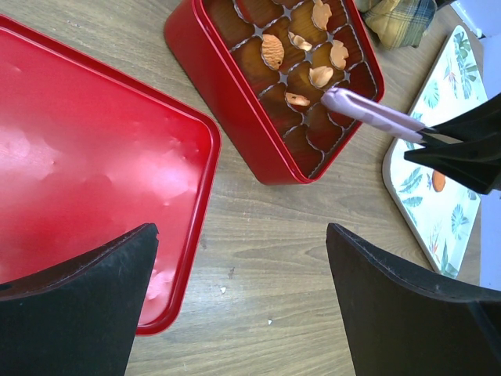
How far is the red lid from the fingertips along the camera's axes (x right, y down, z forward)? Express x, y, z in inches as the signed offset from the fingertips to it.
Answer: -4.1, -1.8, 3.1
